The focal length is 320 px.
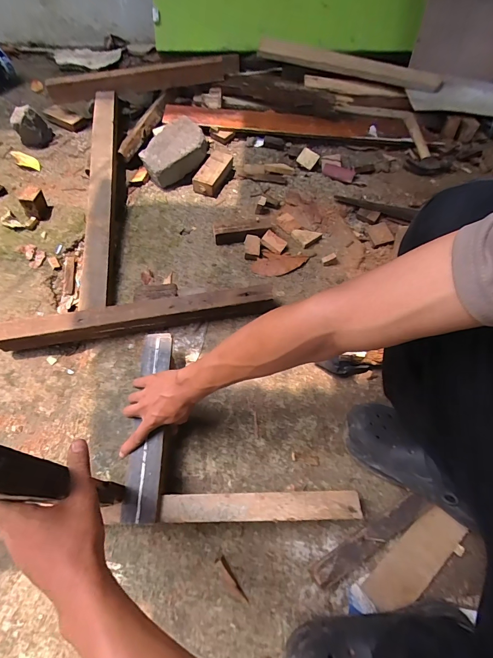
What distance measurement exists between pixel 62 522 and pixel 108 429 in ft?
1.076

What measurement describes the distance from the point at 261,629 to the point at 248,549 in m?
0.097

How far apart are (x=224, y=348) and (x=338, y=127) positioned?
1010 mm

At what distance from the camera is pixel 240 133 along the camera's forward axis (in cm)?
103.5

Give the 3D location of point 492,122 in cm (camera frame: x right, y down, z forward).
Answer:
(86.5, -72.8, 115.0)

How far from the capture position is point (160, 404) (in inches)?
19.66

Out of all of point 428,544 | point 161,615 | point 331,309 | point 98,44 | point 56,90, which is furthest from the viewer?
point 98,44

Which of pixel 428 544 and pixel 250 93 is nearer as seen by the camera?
pixel 428 544

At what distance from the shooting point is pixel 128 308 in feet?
2.135

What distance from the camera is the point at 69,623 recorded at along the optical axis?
267mm

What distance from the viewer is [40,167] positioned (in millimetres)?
953

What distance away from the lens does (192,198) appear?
90.4cm

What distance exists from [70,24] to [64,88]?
47.2 centimetres

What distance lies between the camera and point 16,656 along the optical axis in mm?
464

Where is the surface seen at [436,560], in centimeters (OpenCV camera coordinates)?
(30.7, 37.3, 54.1)

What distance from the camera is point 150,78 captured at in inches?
39.01

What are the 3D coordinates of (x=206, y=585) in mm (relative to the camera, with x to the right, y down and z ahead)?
(-63, 395, 509)

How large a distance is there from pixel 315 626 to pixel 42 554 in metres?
0.369

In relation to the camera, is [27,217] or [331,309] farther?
[27,217]

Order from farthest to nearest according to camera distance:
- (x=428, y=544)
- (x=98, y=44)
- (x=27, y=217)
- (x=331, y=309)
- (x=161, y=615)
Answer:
(x=98, y=44), (x=27, y=217), (x=428, y=544), (x=161, y=615), (x=331, y=309)

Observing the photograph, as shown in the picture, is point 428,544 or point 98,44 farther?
point 98,44

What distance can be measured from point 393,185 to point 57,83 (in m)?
1.058

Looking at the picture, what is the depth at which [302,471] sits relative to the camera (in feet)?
1.934
